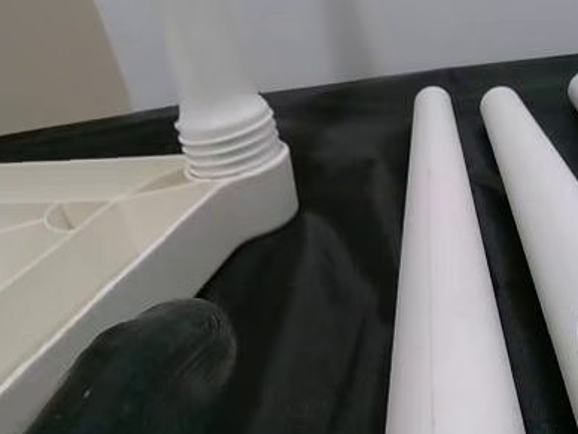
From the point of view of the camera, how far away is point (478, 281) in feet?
0.594

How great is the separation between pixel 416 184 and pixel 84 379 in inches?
8.07

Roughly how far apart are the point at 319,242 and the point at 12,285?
135 mm

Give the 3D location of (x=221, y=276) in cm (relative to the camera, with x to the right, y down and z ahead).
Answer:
(-3.2, 2.8, 29.1)

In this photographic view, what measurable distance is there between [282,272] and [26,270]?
10.5cm

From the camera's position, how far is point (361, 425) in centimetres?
17.6

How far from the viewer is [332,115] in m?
0.485

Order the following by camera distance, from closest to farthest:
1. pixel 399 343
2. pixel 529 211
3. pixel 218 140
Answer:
pixel 399 343, pixel 529 211, pixel 218 140

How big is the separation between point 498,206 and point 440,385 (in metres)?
0.152

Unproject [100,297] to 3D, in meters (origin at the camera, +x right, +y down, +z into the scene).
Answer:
(-0.061, 0.026, 0.203)

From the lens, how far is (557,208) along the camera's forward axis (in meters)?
0.208

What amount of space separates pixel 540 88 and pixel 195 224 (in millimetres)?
288

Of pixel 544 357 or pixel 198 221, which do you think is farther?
pixel 198 221

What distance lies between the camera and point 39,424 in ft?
0.218

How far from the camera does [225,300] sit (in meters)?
0.268

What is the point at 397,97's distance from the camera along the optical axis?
1.585ft

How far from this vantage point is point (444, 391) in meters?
0.136

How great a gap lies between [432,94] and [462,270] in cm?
22.4

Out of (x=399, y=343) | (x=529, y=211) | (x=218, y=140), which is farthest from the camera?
(x=218, y=140)

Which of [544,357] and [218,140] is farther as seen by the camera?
[218,140]

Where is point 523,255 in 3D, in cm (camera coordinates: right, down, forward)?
(9.4, 1.5, 23.5)

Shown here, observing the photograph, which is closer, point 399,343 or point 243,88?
point 399,343

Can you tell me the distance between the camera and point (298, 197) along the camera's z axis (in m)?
0.352
